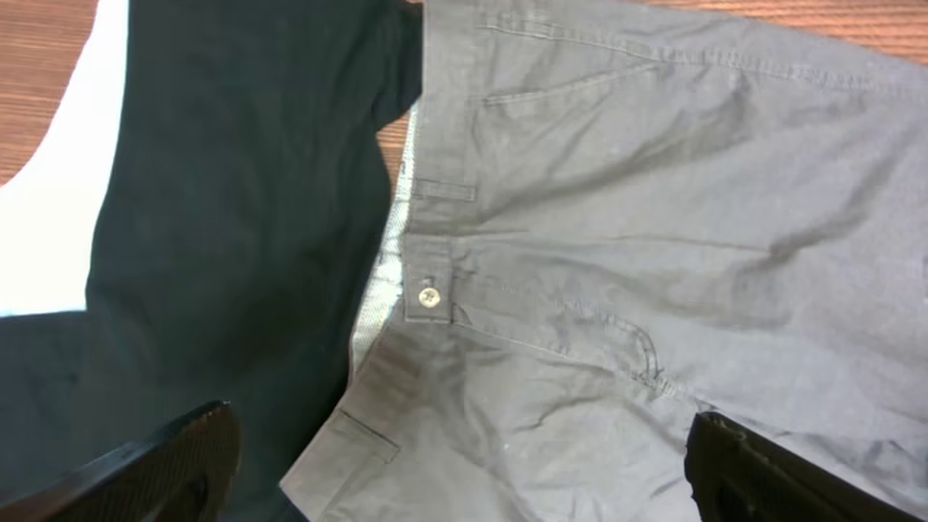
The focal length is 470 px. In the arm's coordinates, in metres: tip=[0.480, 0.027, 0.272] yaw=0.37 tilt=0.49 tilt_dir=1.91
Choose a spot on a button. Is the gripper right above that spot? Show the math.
Button: at (429, 297)
Where the gripper would land: (457, 317)
Error right in the image ≈ -0.022 m
Error up in the image ≈ 0.015 m
Image right, in the arm's axes = (cos(yaw), sin(yaw)) = (cos(0.37), sin(0.37)) = (0.932, 0.362)
Image up, in the arm's axes = (-sin(yaw), cos(yaw)) = (-0.362, 0.932)
Move = error right * image right + error up * image up = -0.022 * (0.932, 0.362) + 0.015 * (-0.362, 0.932) = (-0.026, 0.006) m
Goal = tip + move = (0.480, 0.027) + (-0.026, 0.006) = (0.454, 0.033) m
Distance to move = sqrt((-0.026)^2 + 0.006^2) = 0.027 m
Lined up (within 0.02 m)? 0.027 >= 0.02, so no
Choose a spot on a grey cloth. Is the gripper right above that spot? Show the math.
Grey cloth: at (664, 239)
Where the gripper would land: (457, 317)
Error right in the image ≈ 0.165 m
Error up in the image ≈ 0.064 m
Image right, in the arm's axes = (cos(yaw), sin(yaw)) = (cos(0.37), sin(0.37)) = (0.932, 0.362)
Image up, in the arm's axes = (-sin(yaw), cos(yaw)) = (-0.362, 0.932)
Move = error right * image right + error up * image up = 0.165 * (0.932, 0.362) + 0.064 * (-0.362, 0.932) = (0.131, 0.119) m
Goal = tip + move = (0.480, 0.027) + (0.131, 0.119) = (0.611, 0.146) m
Distance to move = sqrt(0.131^2 + 0.119^2) = 0.177 m
Lined up (within 0.02 m)? 0.177 >= 0.02, so no
